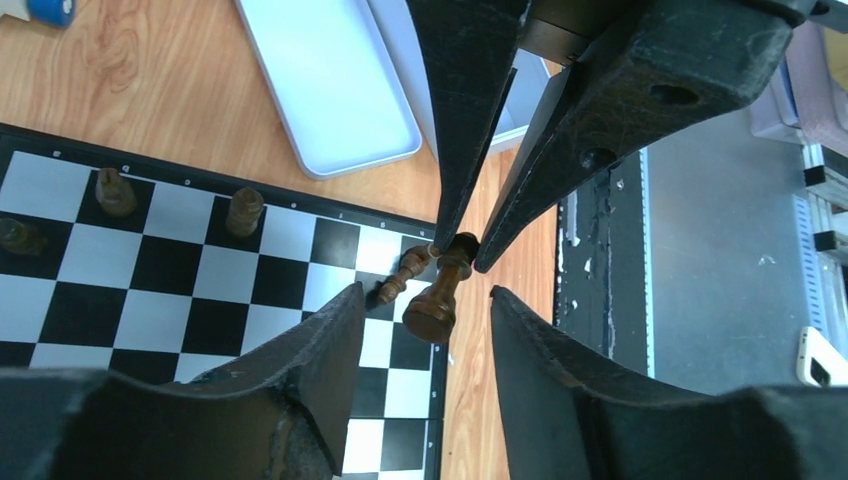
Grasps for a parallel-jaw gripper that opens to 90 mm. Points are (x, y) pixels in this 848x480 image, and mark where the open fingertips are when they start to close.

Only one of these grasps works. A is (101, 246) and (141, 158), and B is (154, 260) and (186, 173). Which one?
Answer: A

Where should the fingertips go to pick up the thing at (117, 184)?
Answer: [[80, 189], [154, 208]]

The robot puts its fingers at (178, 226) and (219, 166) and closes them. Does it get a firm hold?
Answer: No

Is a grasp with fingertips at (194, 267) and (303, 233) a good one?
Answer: No

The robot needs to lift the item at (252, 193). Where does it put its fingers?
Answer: [[207, 206], [275, 225]]

